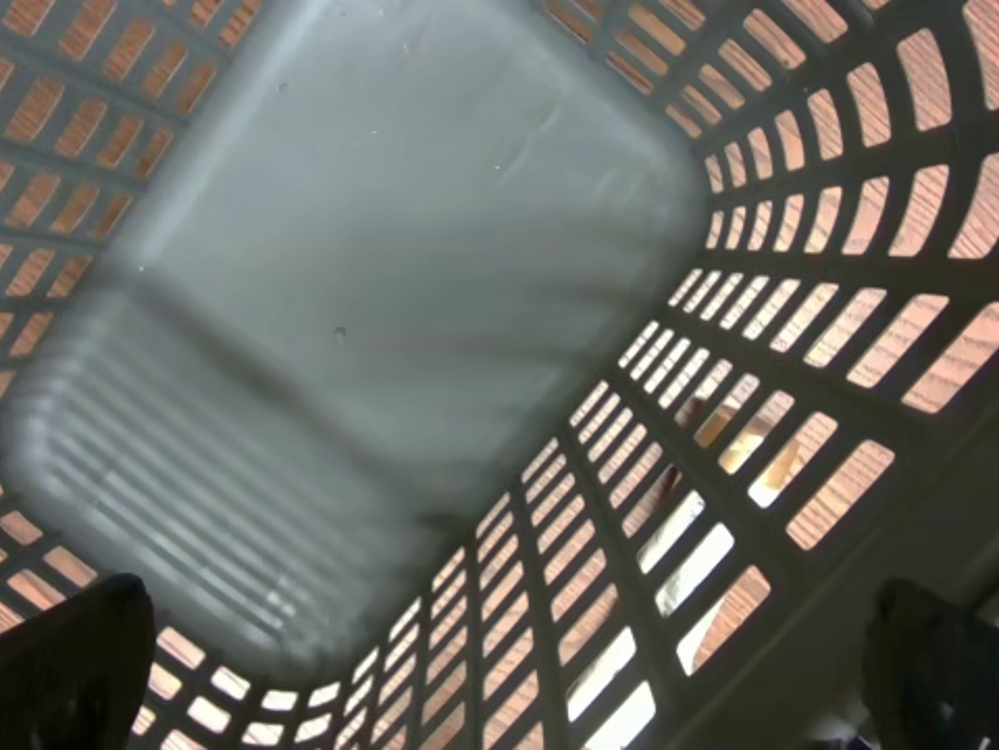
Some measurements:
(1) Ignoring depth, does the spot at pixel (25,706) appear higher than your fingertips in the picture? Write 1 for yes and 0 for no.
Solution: 0
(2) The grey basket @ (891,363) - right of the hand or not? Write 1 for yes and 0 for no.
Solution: 1
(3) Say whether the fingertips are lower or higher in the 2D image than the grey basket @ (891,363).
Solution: lower
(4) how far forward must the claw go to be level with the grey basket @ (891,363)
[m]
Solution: 0.070
